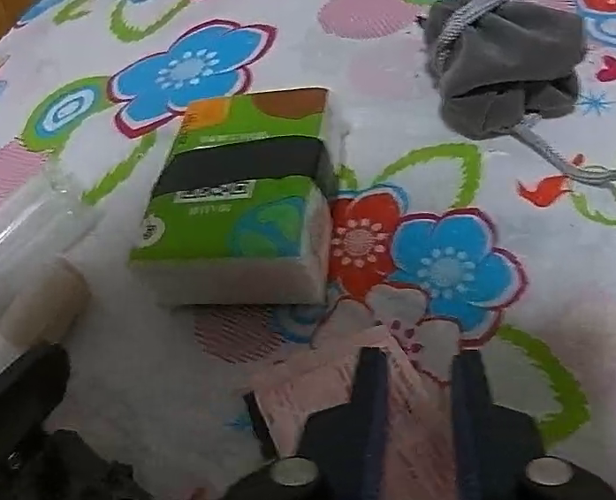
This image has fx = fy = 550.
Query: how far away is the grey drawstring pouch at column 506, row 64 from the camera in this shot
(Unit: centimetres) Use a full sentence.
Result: The range from the camera to the grey drawstring pouch at column 506, row 64 is 16 cm.
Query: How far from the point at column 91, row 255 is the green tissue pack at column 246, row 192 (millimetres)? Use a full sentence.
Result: The estimated distance from the point at column 91, row 255 to the green tissue pack at column 246, row 192 is 73 mm.
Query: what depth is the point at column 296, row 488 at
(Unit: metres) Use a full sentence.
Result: The distance between the lens and the point at column 296, row 488 is 0.08 m.
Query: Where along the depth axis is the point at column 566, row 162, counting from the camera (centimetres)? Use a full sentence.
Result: The point at column 566, row 162 appears at a camera distance of 16 cm.
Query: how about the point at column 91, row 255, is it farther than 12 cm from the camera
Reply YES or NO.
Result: YES
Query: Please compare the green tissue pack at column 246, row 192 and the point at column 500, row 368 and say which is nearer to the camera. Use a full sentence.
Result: Of the point at column 500, row 368 and the green tissue pack at column 246, row 192, the one nearer the lens is the point at column 500, row 368.
